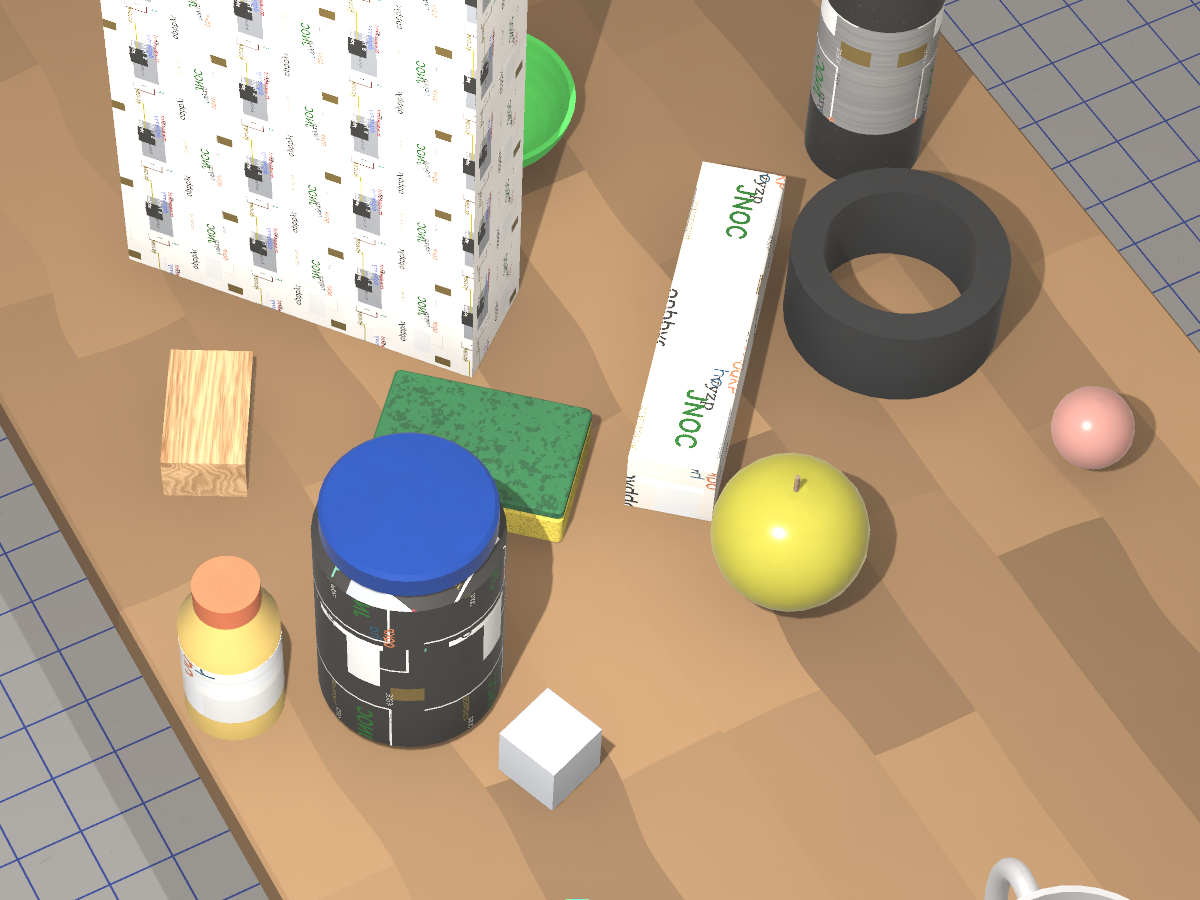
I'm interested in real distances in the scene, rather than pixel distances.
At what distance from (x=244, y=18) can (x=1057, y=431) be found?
1.423 feet

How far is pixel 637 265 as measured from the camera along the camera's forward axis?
1.77m

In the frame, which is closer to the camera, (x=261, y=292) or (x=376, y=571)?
(x=376, y=571)

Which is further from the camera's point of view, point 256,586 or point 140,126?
point 140,126

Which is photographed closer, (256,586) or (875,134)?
(256,586)

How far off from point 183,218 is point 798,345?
0.31 m

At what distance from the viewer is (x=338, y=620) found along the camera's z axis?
60.51 inches

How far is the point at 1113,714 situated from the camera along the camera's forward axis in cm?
163.0

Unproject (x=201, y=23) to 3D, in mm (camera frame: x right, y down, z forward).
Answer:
(-179, -192, 1597)

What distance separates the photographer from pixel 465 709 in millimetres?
1590

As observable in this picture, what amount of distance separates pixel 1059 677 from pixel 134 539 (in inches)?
17.19

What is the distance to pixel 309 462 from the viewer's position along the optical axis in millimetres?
1696

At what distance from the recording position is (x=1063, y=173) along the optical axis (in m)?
2.90

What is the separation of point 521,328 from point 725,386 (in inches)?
4.83

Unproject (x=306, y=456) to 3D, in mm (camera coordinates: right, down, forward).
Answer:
(-141, 3, 1698)

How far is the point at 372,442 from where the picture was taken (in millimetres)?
1535

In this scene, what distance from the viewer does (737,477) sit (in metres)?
1.63
